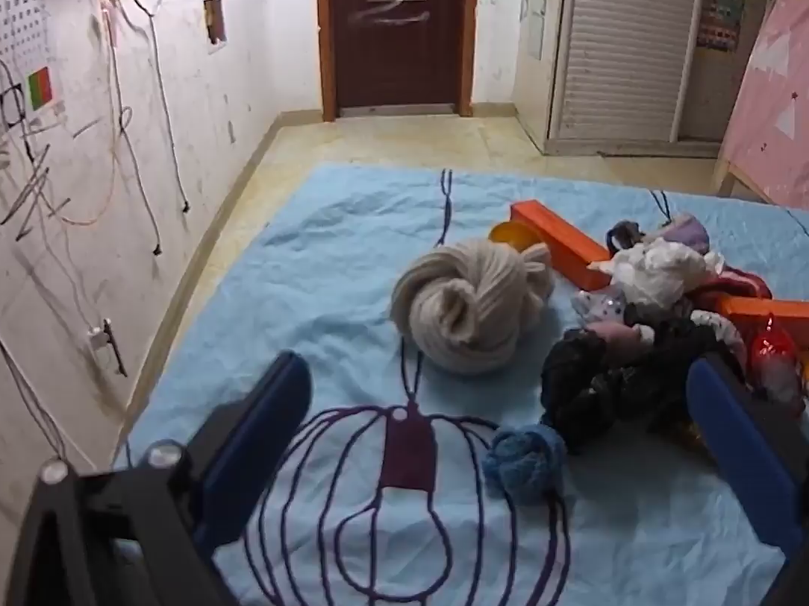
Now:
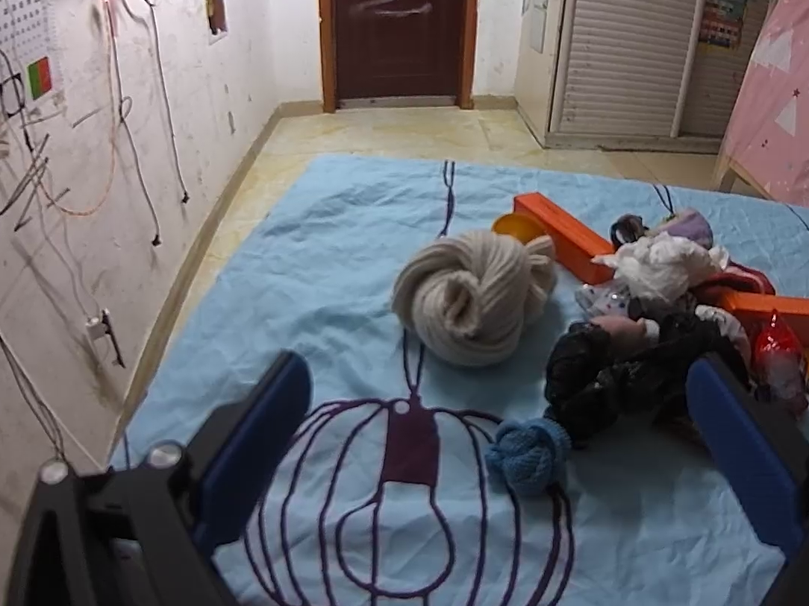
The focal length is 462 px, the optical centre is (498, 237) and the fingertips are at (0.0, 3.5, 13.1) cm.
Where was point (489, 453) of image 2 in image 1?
[486, 459]
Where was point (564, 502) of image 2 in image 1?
[560, 506]
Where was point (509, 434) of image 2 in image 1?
[505, 439]
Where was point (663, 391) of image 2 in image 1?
[658, 397]
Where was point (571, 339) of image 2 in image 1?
[565, 345]
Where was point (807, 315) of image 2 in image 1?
[804, 318]
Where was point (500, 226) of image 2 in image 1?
[496, 235]
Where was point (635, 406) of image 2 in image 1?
[630, 412]
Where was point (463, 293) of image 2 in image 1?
[458, 301]
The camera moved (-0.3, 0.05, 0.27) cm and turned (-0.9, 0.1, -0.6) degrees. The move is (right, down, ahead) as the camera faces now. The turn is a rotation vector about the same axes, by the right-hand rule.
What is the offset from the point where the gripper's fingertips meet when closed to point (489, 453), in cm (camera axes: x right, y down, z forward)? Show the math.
Same point in image 1: (486, 459)
Lens distortion: too large to triangulate
Depth ≈ 18.8 cm
Right of the camera ≈ -0.4 cm
Down from the camera ≈ 9.6 cm
Offset = (right, down, depth) - fingertips = (-0.4, 9.6, 18.8) - (0.0, 3.5, 13.1) = (-0.4, 6.1, 5.7) cm
Would the fingertips close on that exact spot? no
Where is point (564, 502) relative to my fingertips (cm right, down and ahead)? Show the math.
Same point in image 1: (560, 506)
Lens distortion: too large to triangulate
Depth ≈ 17.7 cm
Right of the camera ≈ 2.9 cm
Down from the camera ≈ 11.7 cm
Offset = (right, down, depth) - fingertips = (2.9, 11.7, 17.7) - (0.0, 3.5, 13.1) = (2.9, 8.2, 4.6) cm
Would the fingertips close on that exact spot? no
